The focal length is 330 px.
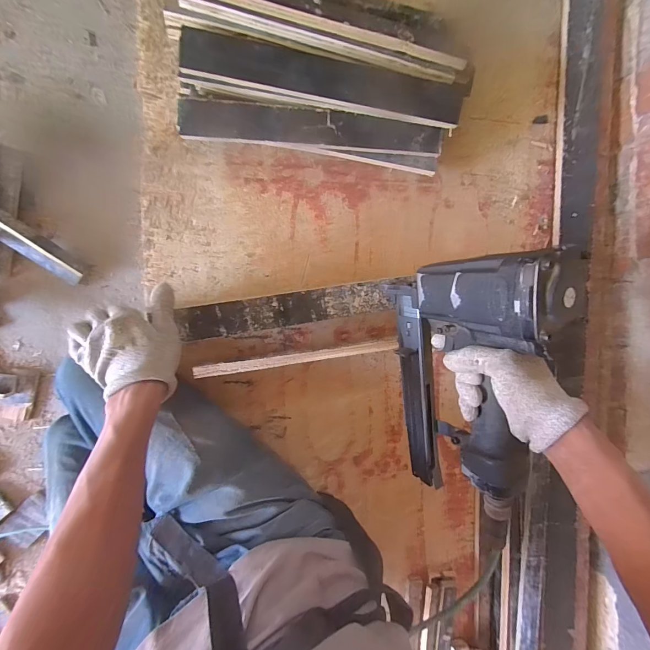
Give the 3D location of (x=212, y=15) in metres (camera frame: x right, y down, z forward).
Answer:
(-0.141, -0.389, 0.417)

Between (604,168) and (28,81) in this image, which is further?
(28,81)

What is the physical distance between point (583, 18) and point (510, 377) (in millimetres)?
651

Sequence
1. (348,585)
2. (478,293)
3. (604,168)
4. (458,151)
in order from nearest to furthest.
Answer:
1. (478,293)
2. (348,585)
3. (458,151)
4. (604,168)

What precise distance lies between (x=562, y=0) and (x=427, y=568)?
99.2 cm

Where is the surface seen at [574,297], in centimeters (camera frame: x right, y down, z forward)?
(20.2, -2.2, 26.9)

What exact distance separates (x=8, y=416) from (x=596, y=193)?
5.397 ft

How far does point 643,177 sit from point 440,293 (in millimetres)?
516

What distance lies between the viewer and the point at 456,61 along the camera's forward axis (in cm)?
46.5

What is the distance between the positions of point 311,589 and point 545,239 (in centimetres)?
62.8

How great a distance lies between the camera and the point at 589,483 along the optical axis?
0.294 metres

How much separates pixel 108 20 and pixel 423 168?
45.41 inches

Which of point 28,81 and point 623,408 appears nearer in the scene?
point 623,408

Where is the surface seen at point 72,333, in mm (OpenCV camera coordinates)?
(-307, 10, 405)

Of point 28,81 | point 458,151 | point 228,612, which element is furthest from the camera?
point 28,81

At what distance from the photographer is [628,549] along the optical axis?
10.98 inches

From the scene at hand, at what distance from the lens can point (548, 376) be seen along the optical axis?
0.311 metres

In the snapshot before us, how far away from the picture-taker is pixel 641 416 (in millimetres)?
583

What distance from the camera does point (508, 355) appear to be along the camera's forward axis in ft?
1.001

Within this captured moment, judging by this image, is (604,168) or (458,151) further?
(604,168)

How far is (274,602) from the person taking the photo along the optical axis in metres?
0.346

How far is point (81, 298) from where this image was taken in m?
1.082

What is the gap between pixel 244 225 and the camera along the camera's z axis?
511mm
